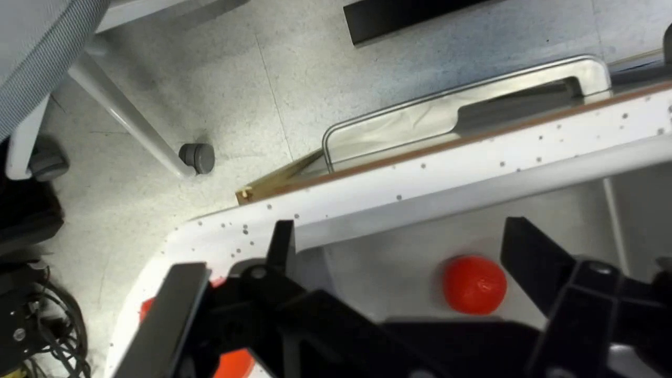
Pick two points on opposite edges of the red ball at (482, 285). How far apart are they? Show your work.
Physical span ~ 4.5 cm
Edges: (442, 285), (506, 285)
Span in the image = 506 - 442 = 64 px
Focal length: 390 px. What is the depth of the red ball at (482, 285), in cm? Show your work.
Distance from the camera = focal length * physical span / span in the image = 390 * 4.5 / 64 = 27.4 cm
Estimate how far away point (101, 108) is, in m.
0.823
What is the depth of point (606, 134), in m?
0.201
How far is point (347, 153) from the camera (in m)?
0.361
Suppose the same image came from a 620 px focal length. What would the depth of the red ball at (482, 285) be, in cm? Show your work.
Distance from the camera = focal length * physical span / span in the image = 620 * 4.5 / 64 = 43.6 cm
